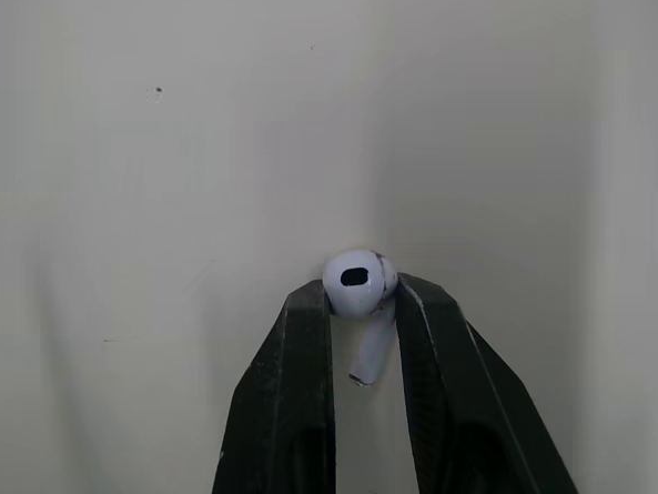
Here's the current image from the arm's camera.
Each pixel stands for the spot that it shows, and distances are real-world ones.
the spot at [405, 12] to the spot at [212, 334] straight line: 3.3 in
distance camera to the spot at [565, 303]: 4.0 in
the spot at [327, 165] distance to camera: 3.8 in
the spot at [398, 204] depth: 3.9 in
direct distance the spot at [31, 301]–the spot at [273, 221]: 2.5 in
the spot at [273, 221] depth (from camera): 3.9 in
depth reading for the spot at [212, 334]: 4.1 in
